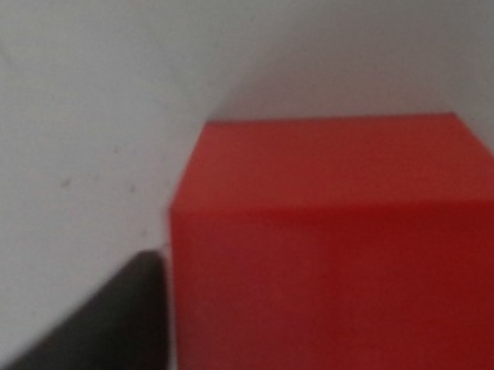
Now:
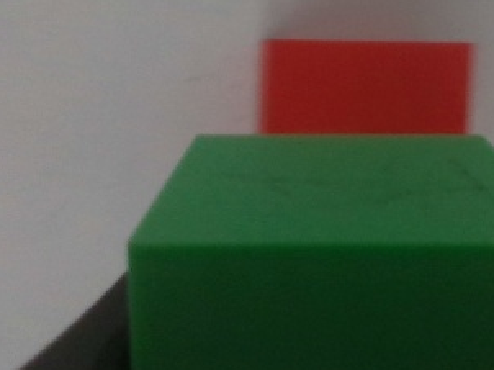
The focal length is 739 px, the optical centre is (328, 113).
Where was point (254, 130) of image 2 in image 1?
[160, 241]
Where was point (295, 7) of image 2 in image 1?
[203, 64]
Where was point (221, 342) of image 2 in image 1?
moved
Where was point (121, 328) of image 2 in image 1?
on the gripper
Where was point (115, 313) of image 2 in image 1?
on the gripper
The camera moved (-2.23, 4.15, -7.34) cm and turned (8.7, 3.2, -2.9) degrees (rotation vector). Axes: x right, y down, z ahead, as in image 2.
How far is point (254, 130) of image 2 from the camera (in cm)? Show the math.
Same point in image 1: (160, 241)
Lens distortion: small
With the camera's turn undone = (160, 241) rotated by (-8.7, -3.2, 2.9) degrees = (99, 353)
Parallax in y = 353 - 130 = 223 px
Pixels from centre = 353 - 113 = 240 px
Depth = (focal length * move down - pixels from centre * move ahead) / parallax = (739 * 4.15 - 240 * (-7.34)) / 223 = (3066.85 - (-1761.6)) / 223 = 4828.45 / 223 = 21.7 cm
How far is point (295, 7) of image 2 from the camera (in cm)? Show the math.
Same point in image 1: (203, 64)
Lens distortion: small
With the camera's turn undone = (203, 64) rotated by (-8.7, -3.2, 2.9) degrees = (160, 169)
Parallax in y = 169 - 7 = 162 px
Pixels from centre = 169 - 113 = 56 px
Depth = (focal length * move down - pixels from centre * move ahead) / parallax = (739 * 4.15 - 56 * (-7.34)) / 162 = (3066.85 - (-411.04)) / 162 = 3477.89 / 162 = 21.5 cm
